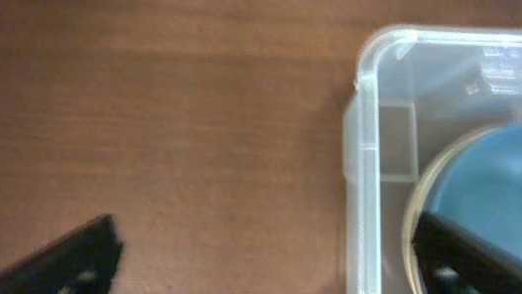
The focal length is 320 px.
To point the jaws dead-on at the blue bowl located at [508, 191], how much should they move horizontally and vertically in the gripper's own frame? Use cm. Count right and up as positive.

+21.3, -11.3

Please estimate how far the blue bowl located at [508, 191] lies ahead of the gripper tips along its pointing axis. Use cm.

15.5

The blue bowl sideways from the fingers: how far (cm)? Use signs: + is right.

+21.3

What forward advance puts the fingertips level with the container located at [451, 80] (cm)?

17.7

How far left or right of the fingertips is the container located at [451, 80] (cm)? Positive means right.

+14.8

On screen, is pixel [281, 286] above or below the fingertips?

below

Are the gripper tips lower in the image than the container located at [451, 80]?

yes

